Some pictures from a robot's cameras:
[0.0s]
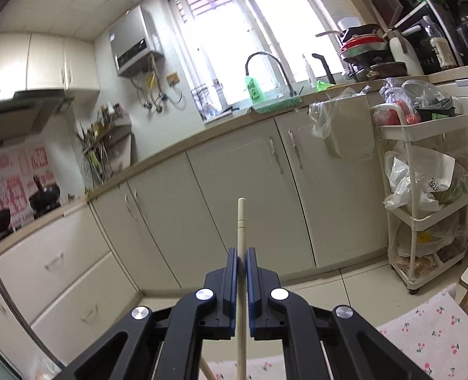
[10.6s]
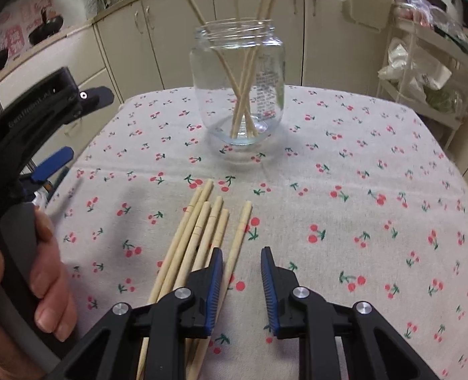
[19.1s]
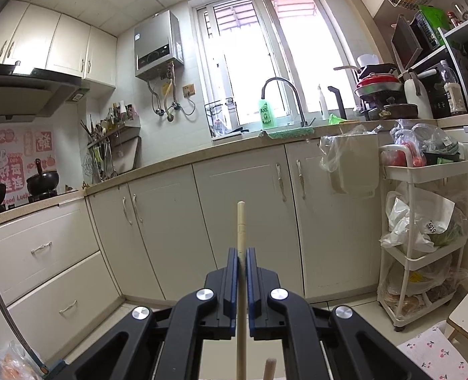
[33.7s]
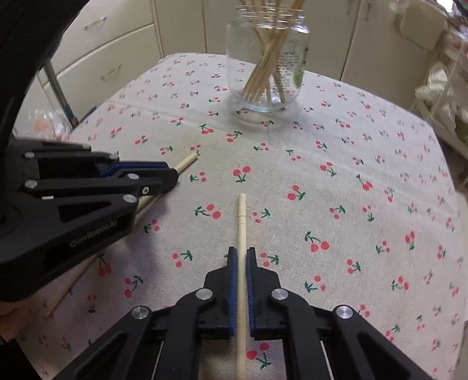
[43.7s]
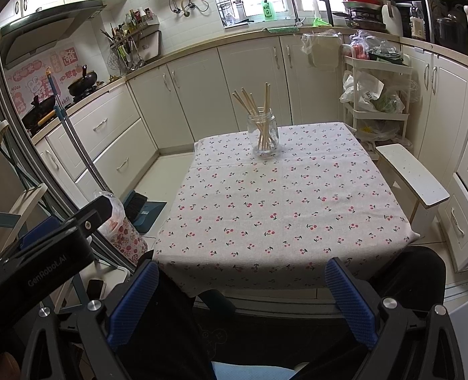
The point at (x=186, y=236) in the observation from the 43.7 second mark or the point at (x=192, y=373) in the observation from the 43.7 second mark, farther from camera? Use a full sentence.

Given the point at (x=186, y=236) in the observation from the 43.7 second mark and the point at (x=192, y=373) in the observation from the 43.7 second mark, the farther one from the lens is the point at (x=186, y=236) in the observation from the 43.7 second mark.

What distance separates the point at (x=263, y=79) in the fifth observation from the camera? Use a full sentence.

The point at (x=263, y=79) in the fifth observation sits 112.8 cm from the camera.

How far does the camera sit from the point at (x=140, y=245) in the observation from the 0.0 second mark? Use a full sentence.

The range from the camera to the point at (x=140, y=245) in the observation from the 0.0 second mark is 103.1 cm.

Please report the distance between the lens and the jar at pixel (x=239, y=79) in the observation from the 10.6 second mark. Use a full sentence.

The distance between the lens and the jar at pixel (x=239, y=79) in the observation from the 10.6 second mark is 14.5 cm.

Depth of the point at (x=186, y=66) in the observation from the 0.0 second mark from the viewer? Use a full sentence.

Seen from the camera, the point at (x=186, y=66) in the observation from the 0.0 second mark lies at a depth of 126.6 cm.

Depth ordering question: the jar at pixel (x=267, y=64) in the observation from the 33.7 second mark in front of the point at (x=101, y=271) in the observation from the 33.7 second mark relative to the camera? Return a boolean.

false

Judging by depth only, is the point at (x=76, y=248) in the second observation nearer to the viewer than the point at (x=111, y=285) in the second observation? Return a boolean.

false

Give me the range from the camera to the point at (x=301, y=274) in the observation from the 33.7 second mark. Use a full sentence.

The point at (x=301, y=274) in the observation from the 33.7 second mark appears at a camera distance of 11.8 cm.

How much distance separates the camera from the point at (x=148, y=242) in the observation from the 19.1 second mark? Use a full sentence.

Seen from the camera, the point at (x=148, y=242) in the observation from the 19.1 second mark lies at a depth of 94.3 cm.

